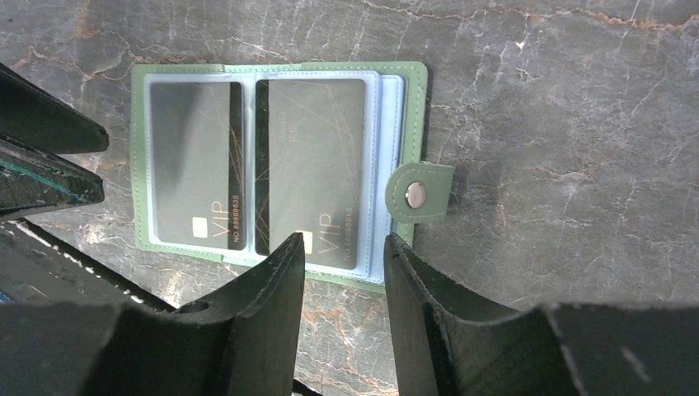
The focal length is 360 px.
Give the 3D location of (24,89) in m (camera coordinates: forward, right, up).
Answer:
(0.165, -0.151, 0.051)

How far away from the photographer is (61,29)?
8.41 inches

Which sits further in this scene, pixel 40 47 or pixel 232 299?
pixel 40 47

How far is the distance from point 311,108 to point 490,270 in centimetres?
10.8

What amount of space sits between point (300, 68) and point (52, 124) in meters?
0.13

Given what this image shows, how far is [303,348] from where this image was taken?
19.0cm

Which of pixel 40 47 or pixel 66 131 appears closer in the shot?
pixel 66 131

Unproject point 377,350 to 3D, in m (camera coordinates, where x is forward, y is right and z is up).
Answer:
(0.178, 0.015, -0.075)

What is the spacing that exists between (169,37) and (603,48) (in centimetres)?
20.4

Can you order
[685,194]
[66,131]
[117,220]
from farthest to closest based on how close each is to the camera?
1. [117,220]
2. [66,131]
3. [685,194]

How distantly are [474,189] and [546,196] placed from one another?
2.8 cm

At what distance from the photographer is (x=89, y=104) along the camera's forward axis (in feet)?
0.70

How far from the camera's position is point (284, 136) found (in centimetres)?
16.9

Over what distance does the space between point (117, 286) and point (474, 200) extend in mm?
223

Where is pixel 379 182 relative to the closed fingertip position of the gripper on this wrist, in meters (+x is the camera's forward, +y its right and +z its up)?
(0.012, 0.016, 0.024)

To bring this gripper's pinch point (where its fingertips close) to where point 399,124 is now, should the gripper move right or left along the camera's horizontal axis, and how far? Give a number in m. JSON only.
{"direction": "right", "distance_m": 0.024}

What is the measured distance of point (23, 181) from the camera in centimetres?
14.0

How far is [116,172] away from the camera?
0.705 feet

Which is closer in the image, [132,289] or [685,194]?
[685,194]

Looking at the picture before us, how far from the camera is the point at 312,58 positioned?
169 mm

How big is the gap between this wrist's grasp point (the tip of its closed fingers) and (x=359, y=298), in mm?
43

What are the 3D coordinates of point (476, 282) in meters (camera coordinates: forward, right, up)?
(0.159, 0.058, -0.037)

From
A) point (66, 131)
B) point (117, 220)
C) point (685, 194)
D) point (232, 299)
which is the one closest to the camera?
point (232, 299)

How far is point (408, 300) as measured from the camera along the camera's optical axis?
86 millimetres

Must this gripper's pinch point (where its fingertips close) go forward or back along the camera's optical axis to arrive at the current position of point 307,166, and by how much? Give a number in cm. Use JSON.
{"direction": "forward", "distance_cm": 1.9}

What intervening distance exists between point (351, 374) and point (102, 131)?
0.612ft

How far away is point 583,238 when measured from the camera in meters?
0.14
